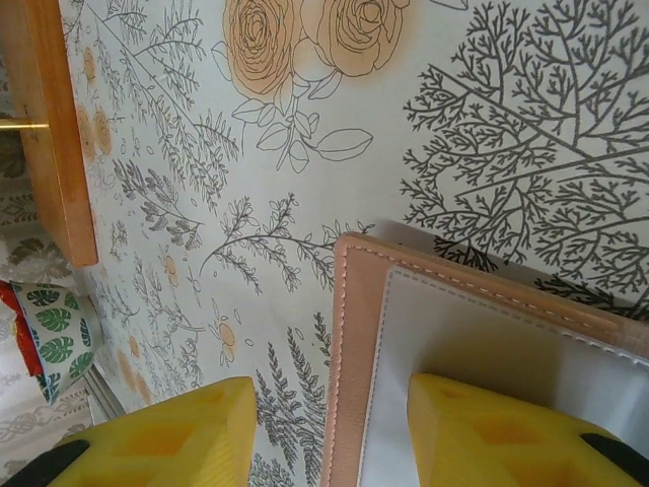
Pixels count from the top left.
1. Guess how far pixel [234, 414] is from the lens. In centimeters, please. Digits only.
7.6
2. Give the 3D distance separating pixel [496, 178] and the leaf-patterned bowl seen at [55, 335]. In centimeters, please. Digits only.
38.3
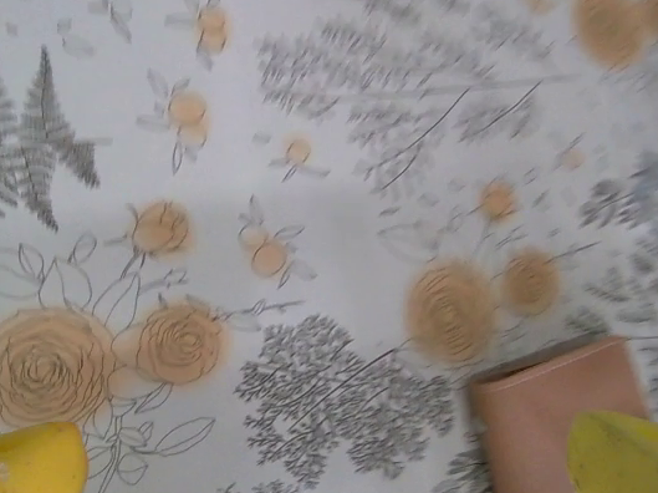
3. Guess how far the holder seen at [547, 437] is from the lens. In centimeters, please. Digits only.
18.6
4. Give the 3D distance separating the holder seen at [547, 437] and pixel [233, 379]. In centimeters, please. Digits only.
12.3
